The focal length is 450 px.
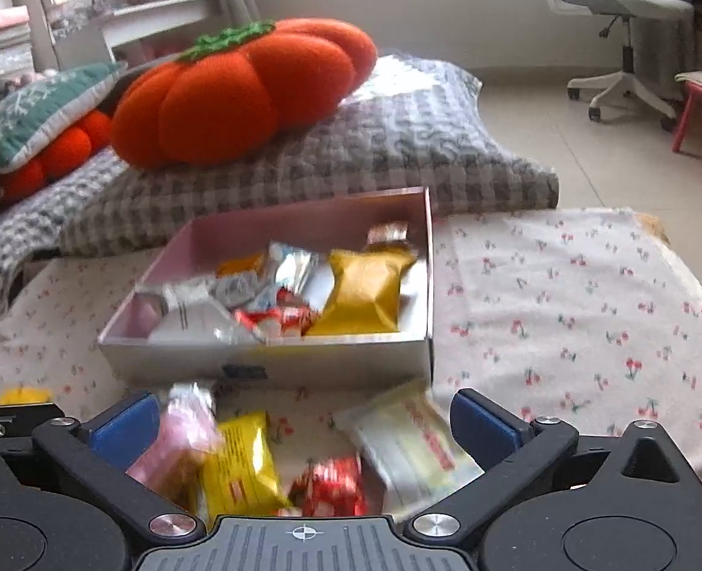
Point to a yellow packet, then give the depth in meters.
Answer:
(238, 462), 0.233 meters

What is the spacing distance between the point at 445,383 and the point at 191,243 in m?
0.312

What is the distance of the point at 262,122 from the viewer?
45.3cm

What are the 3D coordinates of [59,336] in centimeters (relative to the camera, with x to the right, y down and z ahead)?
(-31.7, 5.7, 41.6)

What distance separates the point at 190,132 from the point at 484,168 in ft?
1.043

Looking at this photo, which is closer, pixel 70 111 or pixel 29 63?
pixel 70 111

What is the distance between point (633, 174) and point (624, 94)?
0.704 metres

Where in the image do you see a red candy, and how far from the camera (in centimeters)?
(329, 483), 20.1 centimeters

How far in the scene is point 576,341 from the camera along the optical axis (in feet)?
0.952

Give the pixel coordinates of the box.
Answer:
[281, 360]

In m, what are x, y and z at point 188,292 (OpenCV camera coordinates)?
(-0.133, 0.005, 0.353)

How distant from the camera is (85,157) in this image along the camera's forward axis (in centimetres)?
75.9

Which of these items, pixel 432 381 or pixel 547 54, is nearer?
pixel 432 381

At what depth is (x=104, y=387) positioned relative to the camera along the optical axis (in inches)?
13.46

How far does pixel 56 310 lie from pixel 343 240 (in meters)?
0.359

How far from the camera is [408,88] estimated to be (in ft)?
2.107

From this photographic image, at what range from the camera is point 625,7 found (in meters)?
1.136

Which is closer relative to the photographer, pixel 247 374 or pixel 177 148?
pixel 247 374

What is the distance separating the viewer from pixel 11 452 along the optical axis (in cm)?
6.5

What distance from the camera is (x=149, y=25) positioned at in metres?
1.378
